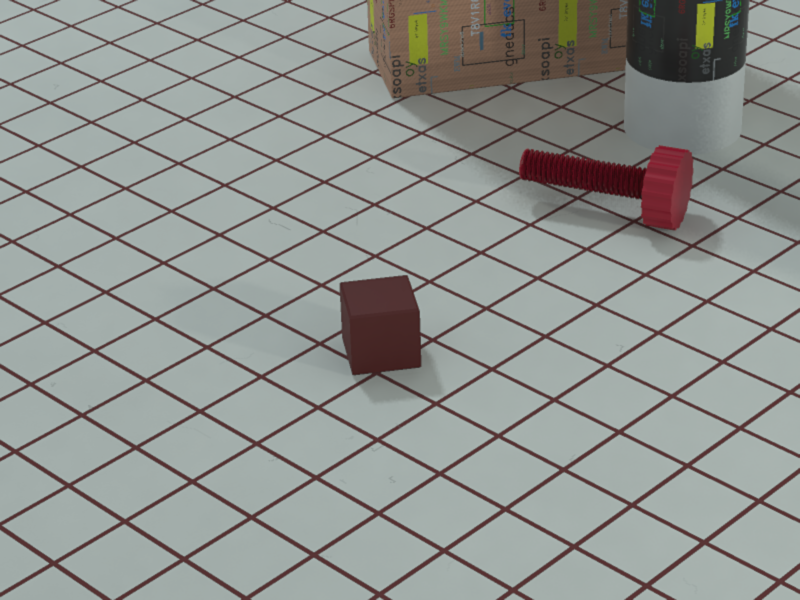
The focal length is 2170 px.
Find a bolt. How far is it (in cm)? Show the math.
Position in the image: (646, 185)
Edge pixels: (520, 163), (690, 191)
Size in the image = √((690 - 520)² + (191 - 163)²) = 172 px
Real size ≈ 8.2 cm
Depth = focal length × real size / size in the image = 2170 × 8.2 / 172 = 103.5 cm
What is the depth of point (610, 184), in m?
1.02
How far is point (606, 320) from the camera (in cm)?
95.7
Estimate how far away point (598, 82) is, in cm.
116.1
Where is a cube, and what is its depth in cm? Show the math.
Position in the image: (380, 325)
Edge pixels: (375, 278), (386, 371)
Size in the image = √((386 - 375)² + (371 - 278)²) = 94 px
Real size ≈ 4.1 cm
Depth = focal length × real size / size in the image = 2170 × 4.1 / 94 = 94.6 cm
